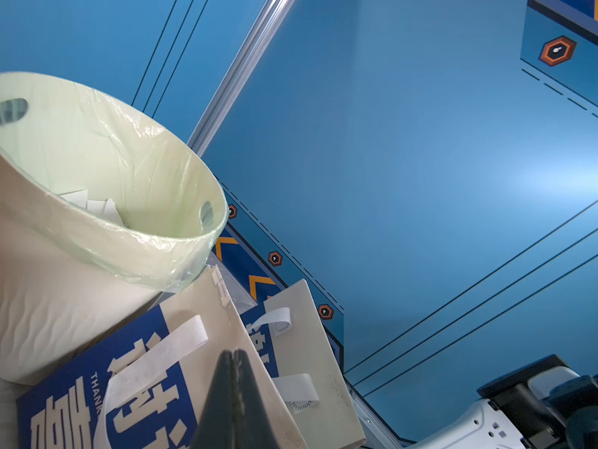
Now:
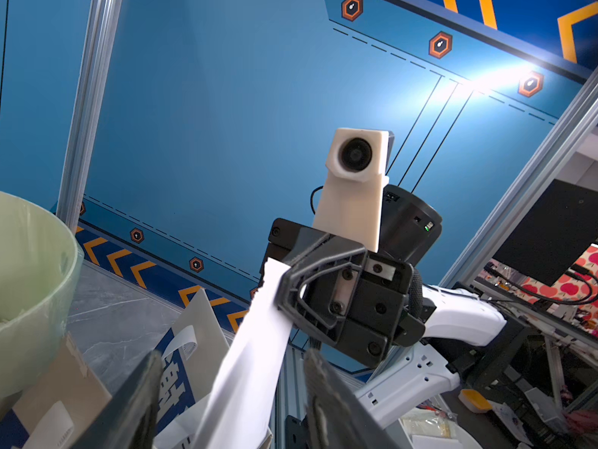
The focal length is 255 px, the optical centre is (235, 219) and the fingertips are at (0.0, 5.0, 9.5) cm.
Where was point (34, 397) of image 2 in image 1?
[178, 303]
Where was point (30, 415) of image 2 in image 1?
[172, 317]
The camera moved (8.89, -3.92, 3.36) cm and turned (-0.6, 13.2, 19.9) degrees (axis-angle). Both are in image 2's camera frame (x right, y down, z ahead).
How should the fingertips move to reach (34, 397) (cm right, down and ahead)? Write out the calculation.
In image 1: (178, 303)
Lens distortion: small
Without the rotation = (178, 303) rotated by (0.6, -13.2, -19.9) degrees = (148, 331)
Disparity in x = 148 - 34 = 114 px
Pixels from centre = 148 - 235 = -87 px
Depth = (focal length * move right - pixels from centre * move ahead) / disparity = (255 * 8.89 - (-87) * 3.36) / 114 = (2266.95 - (-292.32)) / 114 = 2559.27 / 114 = 22.4 cm
Right of the camera: about -17.6 cm
Down from the camera: about 14.6 cm
Offset = (right, down, depth) - fingertips = (-17.6, 14.6, 22.4) - (0.0, 5.0, 9.5) = (-17.6, 9.6, 12.9) cm
Is that point where the fingertips would close? no
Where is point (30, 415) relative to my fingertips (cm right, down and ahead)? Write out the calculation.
In image 1: (172, 317)
Lens distortion: small
Without the rotation = (172, 317) rotated by (0.6, -13.2, -19.9) degrees = (147, 348)
Disparity in x = 147 - 30 = 117 px
Pixels from centre = 147 - 235 = -88 px
Depth = (focal length * move right - pixels from centre * move ahead) / disparity = (255 * 8.89 - (-88) * 3.36) / 117 = (2266.95 - (-295.68)) / 117 = 2562.63 / 117 = 21.9 cm
Right of the camera: about -17.5 cm
Down from the camera: about 15.7 cm
Offset = (right, down, depth) - fingertips = (-17.5, 15.7, 21.9) - (0.0, 5.0, 9.5) = (-17.5, 10.7, 12.4) cm
Is that point where the fingertips would close? no
